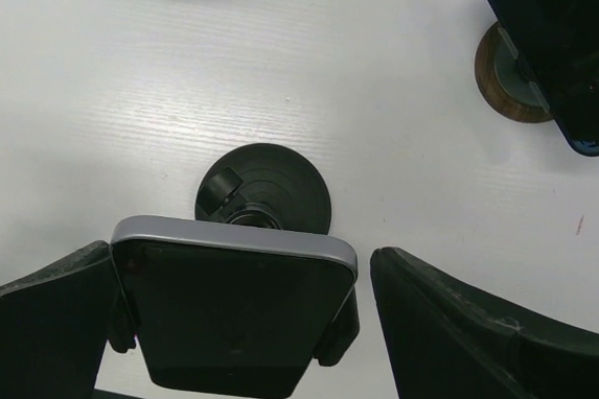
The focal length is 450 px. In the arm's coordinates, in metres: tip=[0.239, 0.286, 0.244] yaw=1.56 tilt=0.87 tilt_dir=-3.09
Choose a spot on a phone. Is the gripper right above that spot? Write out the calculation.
Phone: at (238, 288)
Going straight down, the gripper lands at: (245, 252)
Error right in the picture ≈ 0.000 m
Error up in the picture ≈ -0.009 m
Picture right, in the arm's axes = (cos(yaw), sin(yaw)) = (cos(1.56), sin(1.56)) = (0.011, 1.000)
Picture up, in the arm's axes = (-sin(yaw), cos(yaw)) = (-1.000, 0.011)
Move = error right * picture right + error up * picture up = 0.000 * (0.011, 1.000) + (-0.009) * (-1.000, 0.011) = (0.009, 0.000) m
New position = tip + move = (0.239, 0.286) + (0.009, 0.000) = (0.248, 0.286) m
Distance to move = sqrt(0.009^2 + 0.000^2) = 0.009 m
Lined up (within 0.02 m)? 0.009 < 0.02, so yes
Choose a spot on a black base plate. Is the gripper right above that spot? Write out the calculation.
Black base plate: at (263, 188)
Going straight down, the gripper lands at: (245, 252)
Error right in the picture ≈ -0.004 m
Error up in the picture ≈ 0.025 m
Picture right, in the arm's axes = (cos(yaw), sin(yaw)) = (cos(1.56), sin(1.56)) = (0.011, 1.000)
Picture up, in the arm's axes = (-sin(yaw), cos(yaw)) = (-1.000, 0.011)
Move = error right * picture right + error up * picture up = -0.004 * (0.011, 1.000) + 0.025 * (-1.000, 0.011) = (-0.025, -0.004) m
New position = tip + move = (0.239, 0.286) + (-0.025, -0.004) = (0.214, 0.282) m
Distance to move = sqrt((-0.025)^2 + (-0.004)^2) = 0.025 m
Lined up (within 0.02 m)? 0.025 >= 0.02, so no
